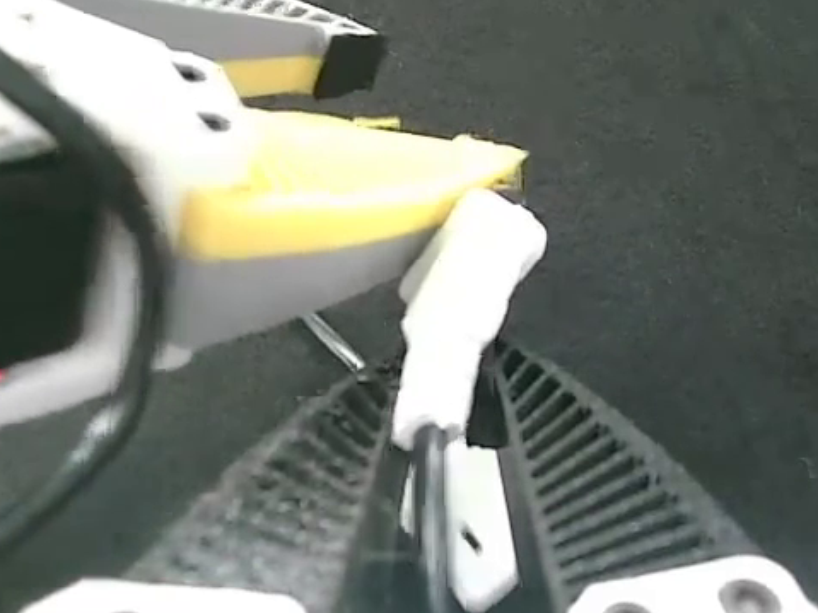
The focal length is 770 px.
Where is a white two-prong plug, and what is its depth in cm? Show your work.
Position in the image: (470, 277)
Endpoints: (394, 441), (504, 198)
Apparent size = √((504 − 394)² + (441 − 198)²) = 267 px
Real size ≈ 3.7 cm
Depth = focal length × real size ÷ apparent size = 770 × 3.7 ÷ 267 = 10.7 cm
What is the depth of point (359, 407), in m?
0.105
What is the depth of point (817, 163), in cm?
23.3
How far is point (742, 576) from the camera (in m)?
0.078
